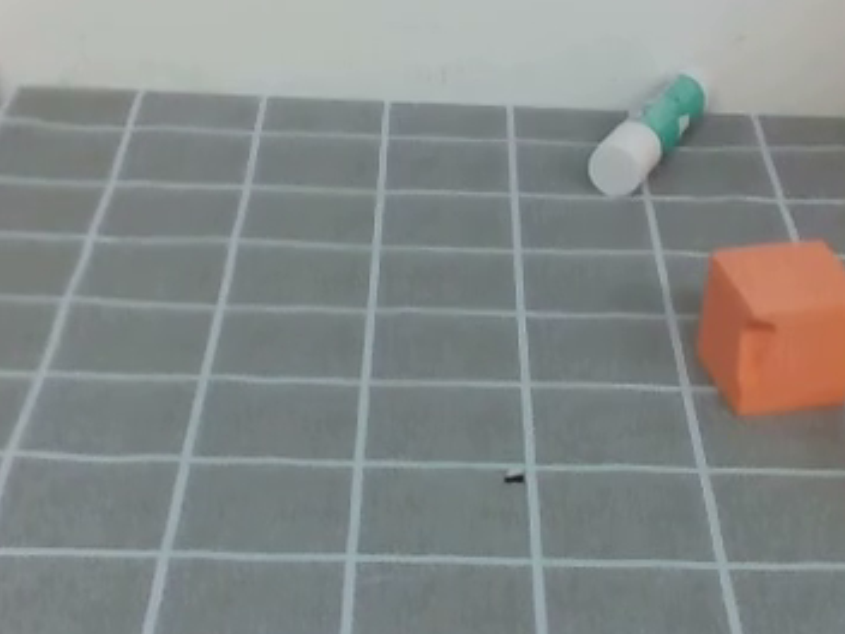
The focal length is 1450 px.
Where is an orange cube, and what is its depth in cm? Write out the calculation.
Location: (786, 310)
Edges: (784, 243), (784, 409)
Size in the image = 409 - 243 = 166 px
True size ≈ 5.0 cm
Distance from the camera = focal length * true size / size in the image = 1450 * 5.0 / 166 = 43.7 cm
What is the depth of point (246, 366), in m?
0.444
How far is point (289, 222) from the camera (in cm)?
51.1
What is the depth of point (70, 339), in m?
0.452
